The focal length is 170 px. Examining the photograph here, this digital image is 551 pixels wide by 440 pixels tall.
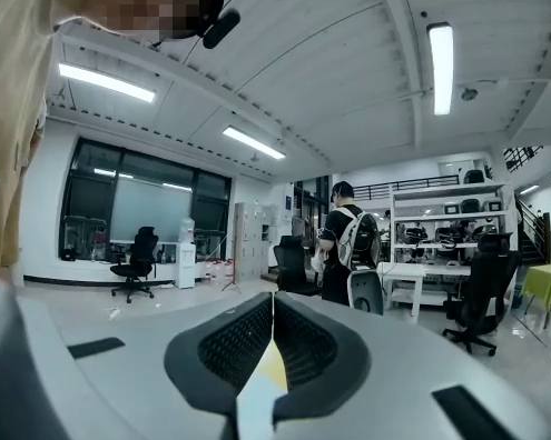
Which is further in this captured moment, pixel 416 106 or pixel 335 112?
pixel 335 112

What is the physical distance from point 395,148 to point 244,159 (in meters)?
3.482

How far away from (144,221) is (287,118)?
11.460ft

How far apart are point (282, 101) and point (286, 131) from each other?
64.9cm

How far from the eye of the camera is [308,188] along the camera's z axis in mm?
6458

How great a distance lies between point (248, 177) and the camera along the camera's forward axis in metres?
4.572

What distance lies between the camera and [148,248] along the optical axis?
2.444 metres

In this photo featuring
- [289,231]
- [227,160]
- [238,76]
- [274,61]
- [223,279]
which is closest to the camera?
[274,61]

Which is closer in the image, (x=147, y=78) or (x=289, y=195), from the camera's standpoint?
(x=147, y=78)

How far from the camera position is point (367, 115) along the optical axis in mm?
2089

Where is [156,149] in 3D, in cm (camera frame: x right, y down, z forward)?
(-256.8, -149.4, 298.9)

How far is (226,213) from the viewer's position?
14.455ft

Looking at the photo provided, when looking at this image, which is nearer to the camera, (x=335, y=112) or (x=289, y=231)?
(x=335, y=112)

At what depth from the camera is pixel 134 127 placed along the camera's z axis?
237.5cm

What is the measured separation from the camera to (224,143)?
10.720 ft

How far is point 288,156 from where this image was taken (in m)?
3.747

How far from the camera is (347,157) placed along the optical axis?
355.1 cm

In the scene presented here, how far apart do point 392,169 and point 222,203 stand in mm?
7298

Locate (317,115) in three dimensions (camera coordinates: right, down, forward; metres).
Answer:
(0.650, -1.600, 2.253)

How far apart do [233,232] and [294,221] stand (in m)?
2.613

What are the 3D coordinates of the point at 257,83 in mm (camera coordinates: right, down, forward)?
(-221, -1682, 1708)

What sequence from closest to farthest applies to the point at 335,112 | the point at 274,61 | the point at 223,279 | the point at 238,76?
1. the point at 274,61
2. the point at 238,76
3. the point at 335,112
4. the point at 223,279

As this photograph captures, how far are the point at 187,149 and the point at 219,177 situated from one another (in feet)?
4.076
